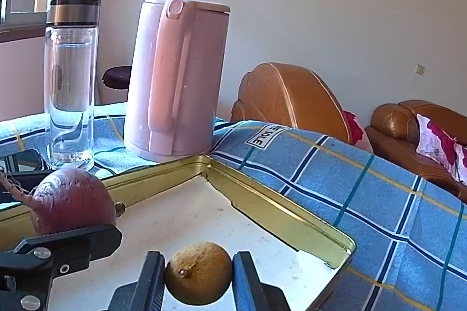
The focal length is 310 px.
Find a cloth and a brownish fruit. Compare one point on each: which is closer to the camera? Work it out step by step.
Cloth: at (415, 236), depth ≈ 29.0 cm
Brownish fruit: at (198, 272), depth ≈ 10.9 cm
Compare the depths: 10.9 < 29.0
Closer to the camera: brownish fruit
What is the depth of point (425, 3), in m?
1.790
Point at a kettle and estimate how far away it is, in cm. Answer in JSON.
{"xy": [175, 85], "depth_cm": 33.1}
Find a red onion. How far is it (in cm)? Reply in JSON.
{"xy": [71, 207], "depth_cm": 14.1}
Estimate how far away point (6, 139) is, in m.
0.376
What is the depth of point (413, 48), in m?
2.017
